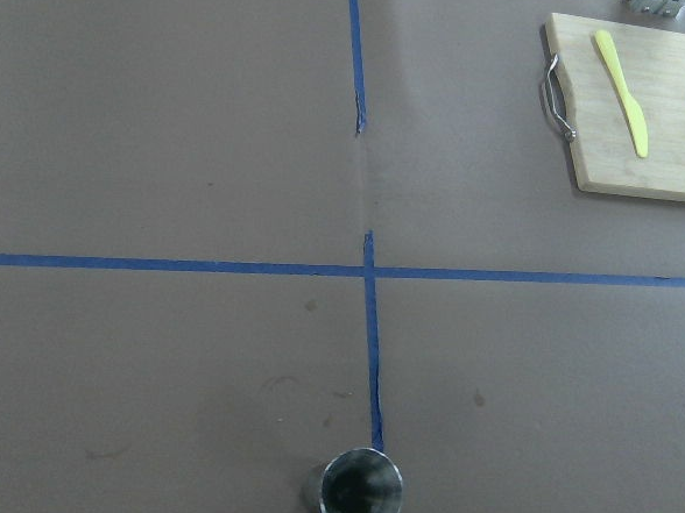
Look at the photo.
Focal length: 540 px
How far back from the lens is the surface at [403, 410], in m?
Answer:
Maybe 0.440 m.
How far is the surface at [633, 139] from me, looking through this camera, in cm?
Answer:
It's 58.4 cm away.
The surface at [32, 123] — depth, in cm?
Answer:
The camera is 48.2 cm from the surface at [32, 123].
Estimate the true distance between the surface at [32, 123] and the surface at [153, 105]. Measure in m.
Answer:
Roughly 0.105 m.
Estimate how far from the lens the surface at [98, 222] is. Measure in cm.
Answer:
It's roughly 45.7 cm from the lens.
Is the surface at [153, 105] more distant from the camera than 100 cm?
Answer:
No.
